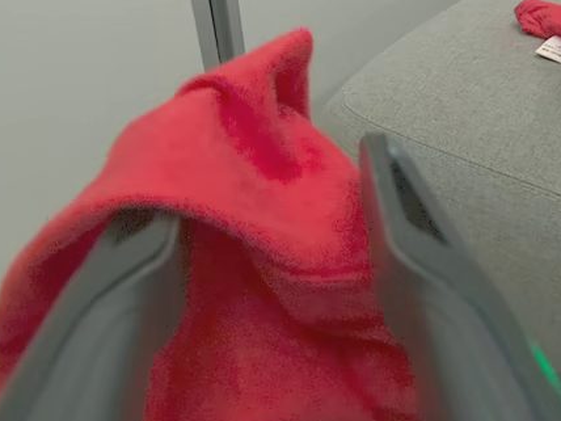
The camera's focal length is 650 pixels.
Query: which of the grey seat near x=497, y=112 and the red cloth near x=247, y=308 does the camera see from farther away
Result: grey seat
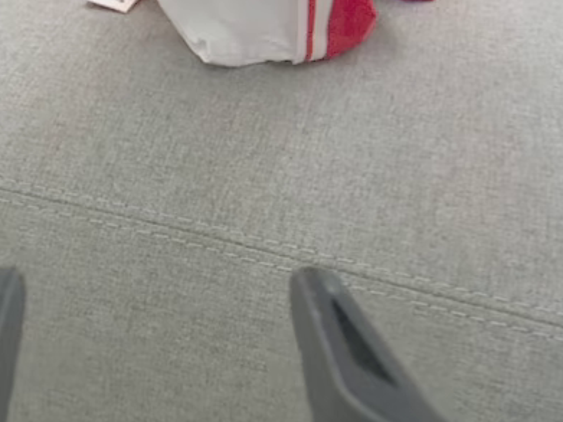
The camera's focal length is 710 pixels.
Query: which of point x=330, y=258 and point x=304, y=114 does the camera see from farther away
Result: point x=304, y=114
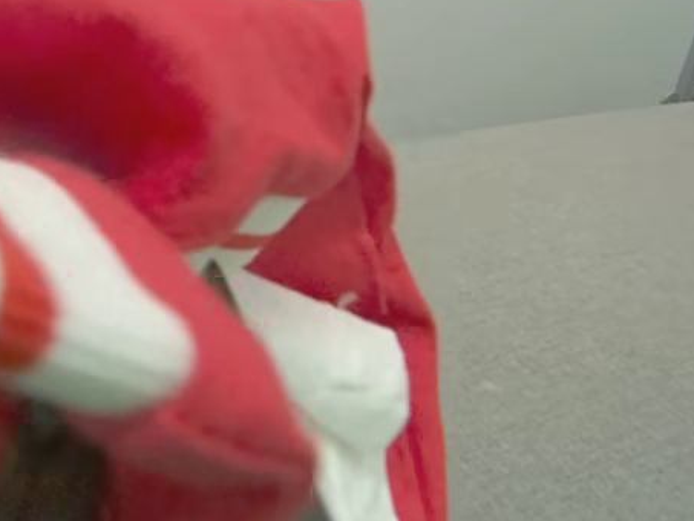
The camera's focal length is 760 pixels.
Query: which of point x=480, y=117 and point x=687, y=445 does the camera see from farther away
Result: point x=480, y=117
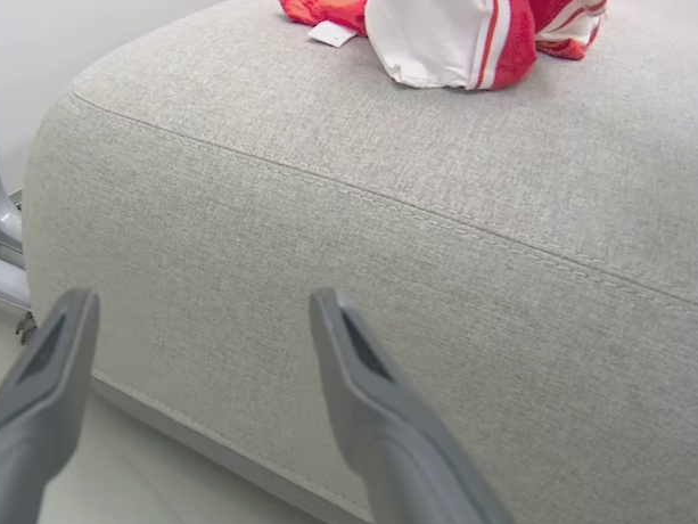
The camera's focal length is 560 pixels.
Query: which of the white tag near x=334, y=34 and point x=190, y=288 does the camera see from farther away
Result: white tag near x=334, y=34
